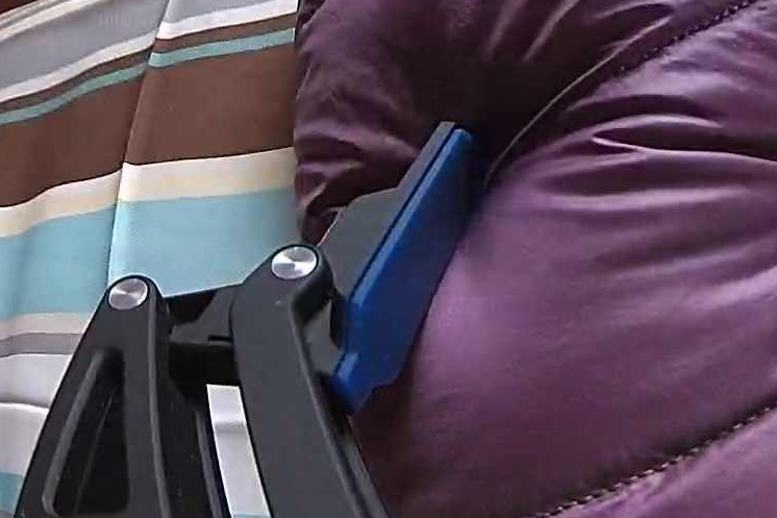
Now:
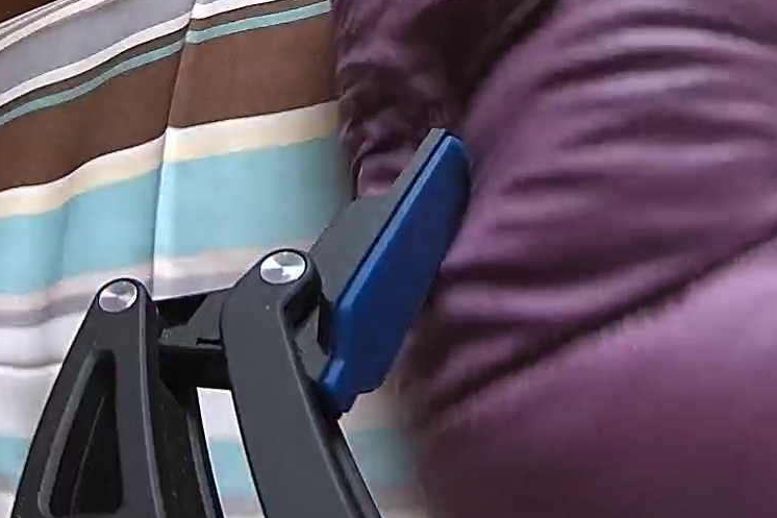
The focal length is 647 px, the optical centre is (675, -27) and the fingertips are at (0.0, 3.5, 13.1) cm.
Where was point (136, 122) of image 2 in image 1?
[98, 149]
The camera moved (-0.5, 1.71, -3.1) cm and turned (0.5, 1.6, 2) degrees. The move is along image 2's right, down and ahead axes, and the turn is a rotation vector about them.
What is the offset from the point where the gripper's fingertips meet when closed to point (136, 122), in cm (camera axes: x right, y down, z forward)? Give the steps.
Same point in image 1: (98, 149)
Lens distortion: too large to triangulate
Estimated depth ≈ 19.8 cm
Right of the camera ≈ -23.0 cm
Down from the camera ≈ 6.4 cm
From the fingertips = (right, down, depth) − fingertips = (-23.0, 6.4, 19.8) − (0.0, 3.5, 13.1) = (-23.0, 2.9, 6.7) cm
Would closing now pinch that exact spot? no
